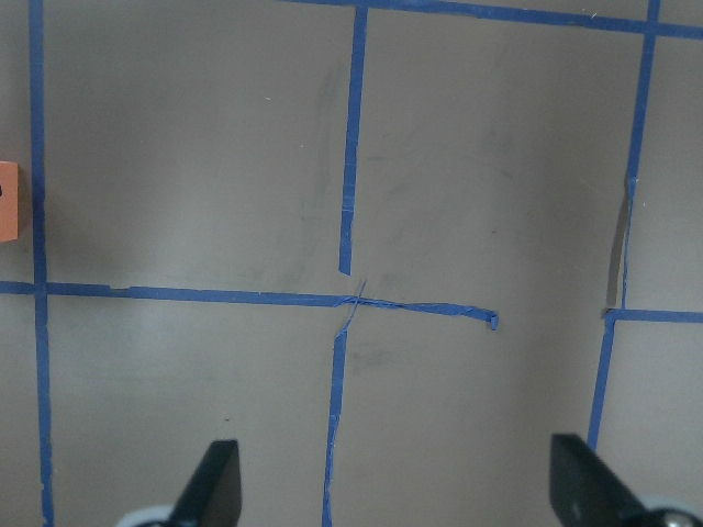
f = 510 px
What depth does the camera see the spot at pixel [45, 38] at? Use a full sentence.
The spot at pixel [45, 38] lies at roughly 15.2 inches from the camera.
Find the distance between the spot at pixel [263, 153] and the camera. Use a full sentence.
The camera sees the spot at pixel [263, 153] at a depth of 16.2 inches.
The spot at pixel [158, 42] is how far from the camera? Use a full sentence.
The scene depth at the spot at pixel [158, 42] is 15.4 inches.
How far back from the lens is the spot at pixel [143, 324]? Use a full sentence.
The picture puts the spot at pixel [143, 324] at a depth of 16.9 inches.
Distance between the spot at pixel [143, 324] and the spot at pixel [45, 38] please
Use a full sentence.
The Euclidean distance from the spot at pixel [143, 324] to the spot at pixel [45, 38] measures 9.2 inches.
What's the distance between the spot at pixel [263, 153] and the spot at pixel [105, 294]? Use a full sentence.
The segment joining the spot at pixel [263, 153] and the spot at pixel [105, 294] has a length of 6.9 inches.
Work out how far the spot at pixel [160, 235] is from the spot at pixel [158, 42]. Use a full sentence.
A string stretched from the spot at pixel [160, 235] to the spot at pixel [158, 42] would measure 5.9 inches.
